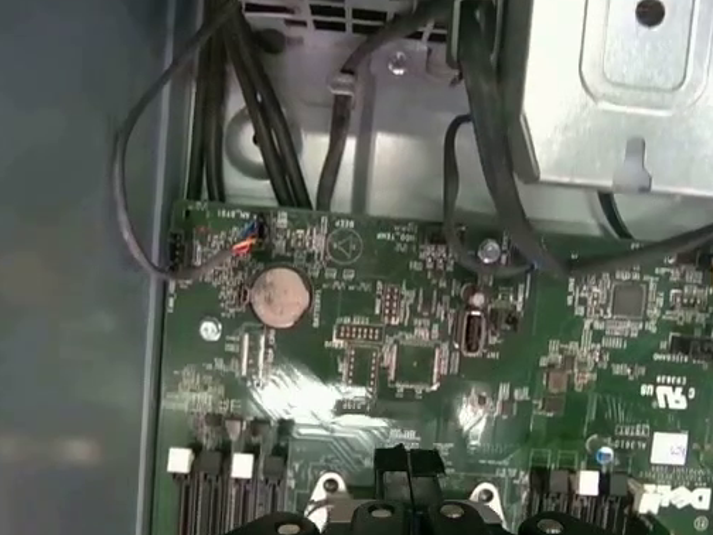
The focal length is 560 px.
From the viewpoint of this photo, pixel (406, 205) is 8.2 inches away.
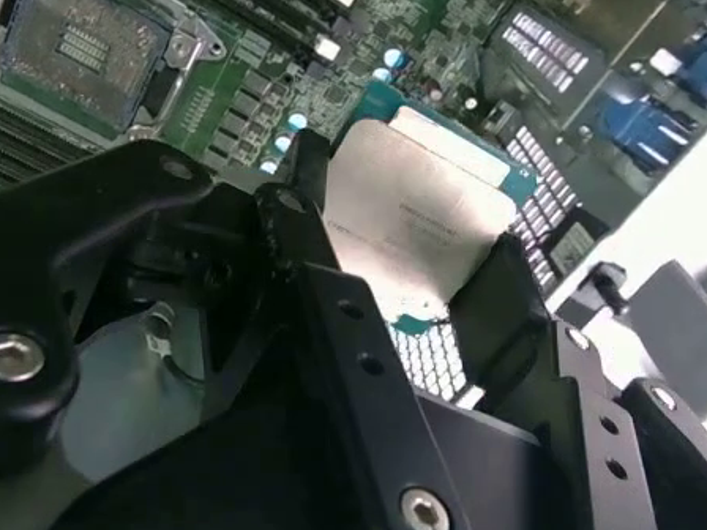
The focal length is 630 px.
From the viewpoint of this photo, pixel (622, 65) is 6.2 inches away.
